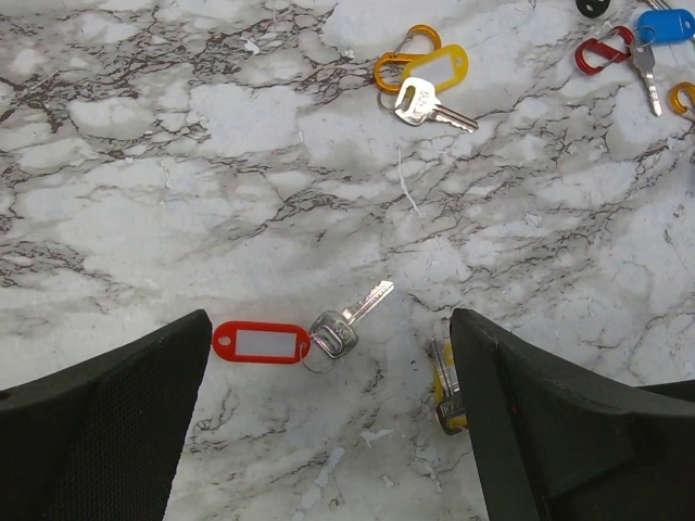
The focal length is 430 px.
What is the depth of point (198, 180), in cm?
22.3
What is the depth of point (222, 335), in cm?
21.1
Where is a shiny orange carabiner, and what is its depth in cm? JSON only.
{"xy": [396, 56], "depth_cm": 24.7}
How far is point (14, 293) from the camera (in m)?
0.201
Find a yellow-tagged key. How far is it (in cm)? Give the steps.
Location: (442, 67)
Endpoints: (429, 54), (444, 89)
Span in pixels = √((444 − 429)² + (89 − 54)²) = 38 px
True span ≈ 2.2 cm
Depth = focal length × true span ÷ span in pixels = 430 × 2.2 ÷ 38 = 24.9 cm
